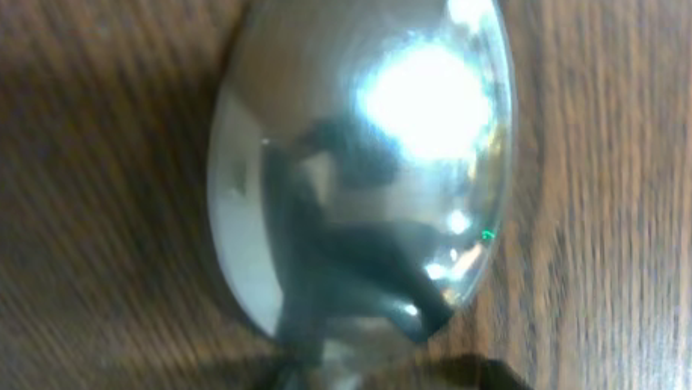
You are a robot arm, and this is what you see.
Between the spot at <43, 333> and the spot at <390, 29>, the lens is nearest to the spot at <390, 29>.
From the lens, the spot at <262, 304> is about 8 cm away.
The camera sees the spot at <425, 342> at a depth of 9 cm.
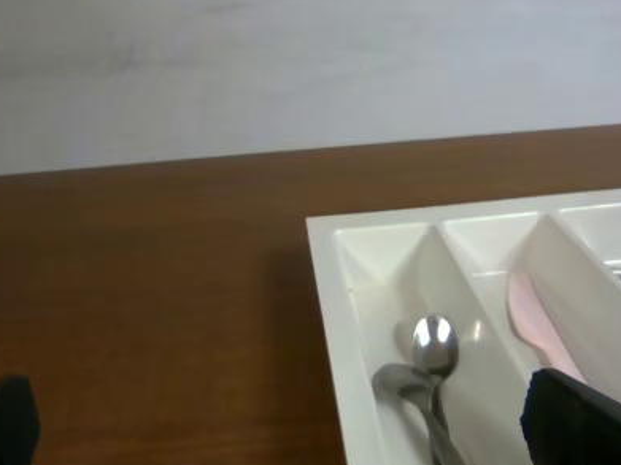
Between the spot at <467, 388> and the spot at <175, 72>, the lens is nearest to the spot at <467, 388>.
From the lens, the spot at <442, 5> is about 55 cm away.
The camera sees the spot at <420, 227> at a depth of 38 cm.
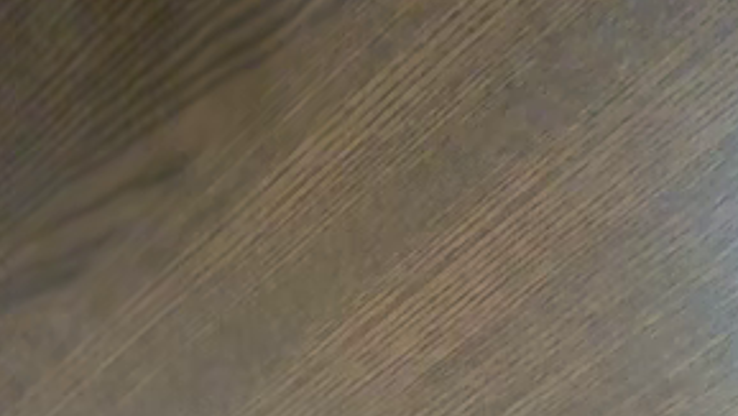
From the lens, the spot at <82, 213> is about 28 cm away.
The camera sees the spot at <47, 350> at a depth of 29 cm.
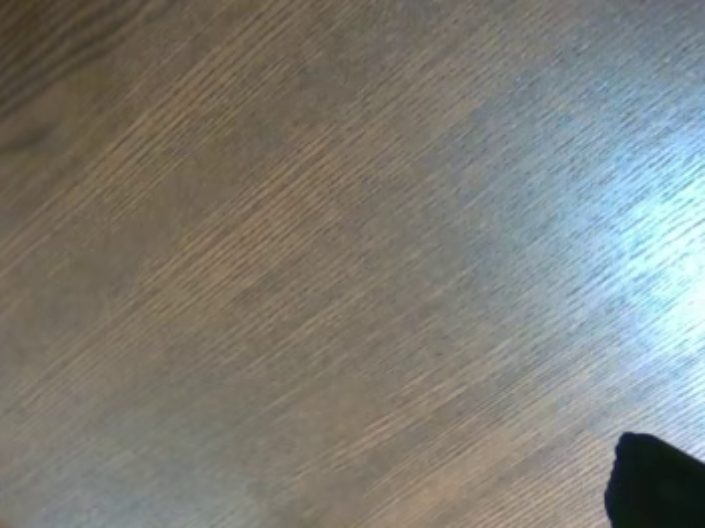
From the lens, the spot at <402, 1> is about 23 cm away.
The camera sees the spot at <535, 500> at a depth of 31 cm.
